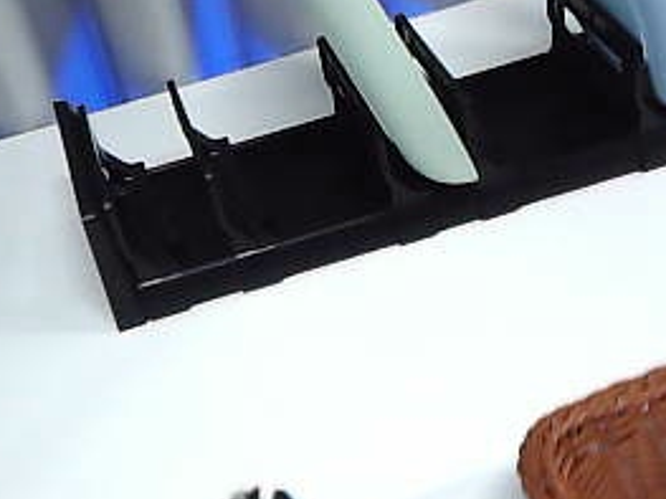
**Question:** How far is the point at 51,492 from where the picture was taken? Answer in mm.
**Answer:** 543 millimeters

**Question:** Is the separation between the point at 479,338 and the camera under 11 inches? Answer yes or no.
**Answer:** no

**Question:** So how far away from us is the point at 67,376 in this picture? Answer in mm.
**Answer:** 603 millimeters

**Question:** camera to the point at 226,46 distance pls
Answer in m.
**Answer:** 0.822 meters

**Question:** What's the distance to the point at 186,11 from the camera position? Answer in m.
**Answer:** 0.792 meters

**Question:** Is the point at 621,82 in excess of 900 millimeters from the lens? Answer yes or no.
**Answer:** no

